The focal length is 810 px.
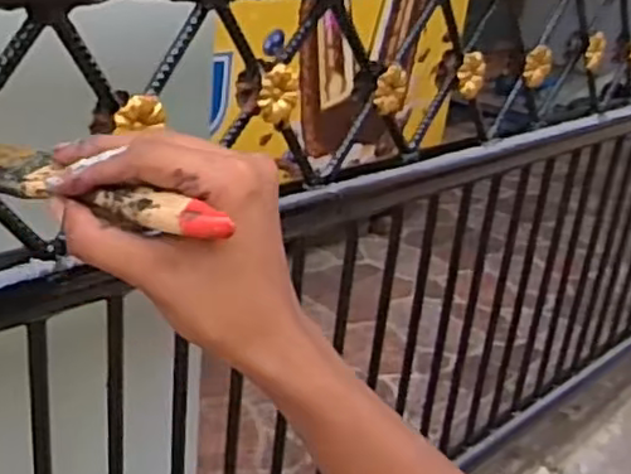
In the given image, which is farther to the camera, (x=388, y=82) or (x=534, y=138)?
(x=534, y=138)

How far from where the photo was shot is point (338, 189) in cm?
68.2

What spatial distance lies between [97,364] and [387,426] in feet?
0.928

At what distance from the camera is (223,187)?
0.348m

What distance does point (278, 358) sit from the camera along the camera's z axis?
36.7 centimetres

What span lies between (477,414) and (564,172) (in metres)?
1.419

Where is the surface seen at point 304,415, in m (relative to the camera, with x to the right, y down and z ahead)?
(-0.005, 0.084, 0.380)

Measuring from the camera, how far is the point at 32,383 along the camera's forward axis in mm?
542

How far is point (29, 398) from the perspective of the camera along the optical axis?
21.84 inches

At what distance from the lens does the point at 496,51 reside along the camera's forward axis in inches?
33.25

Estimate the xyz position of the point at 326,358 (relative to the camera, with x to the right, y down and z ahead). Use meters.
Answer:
(0.005, 0.058, 0.385)

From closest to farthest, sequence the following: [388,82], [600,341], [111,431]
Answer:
1. [111,431]
2. [388,82]
3. [600,341]

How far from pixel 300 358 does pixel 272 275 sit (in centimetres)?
4.0

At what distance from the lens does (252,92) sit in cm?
59.1

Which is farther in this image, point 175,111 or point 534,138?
point 534,138

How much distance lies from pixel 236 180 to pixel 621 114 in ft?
2.676

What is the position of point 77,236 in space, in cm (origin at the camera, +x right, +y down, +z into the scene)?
(-10.5, 0.0, 35.2)

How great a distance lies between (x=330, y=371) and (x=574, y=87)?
27.44 inches

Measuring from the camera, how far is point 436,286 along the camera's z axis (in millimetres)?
2151

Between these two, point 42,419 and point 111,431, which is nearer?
point 42,419

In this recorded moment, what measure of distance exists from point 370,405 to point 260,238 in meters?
0.098

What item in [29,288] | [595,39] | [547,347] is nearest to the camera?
[29,288]

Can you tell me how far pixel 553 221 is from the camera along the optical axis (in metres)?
2.489
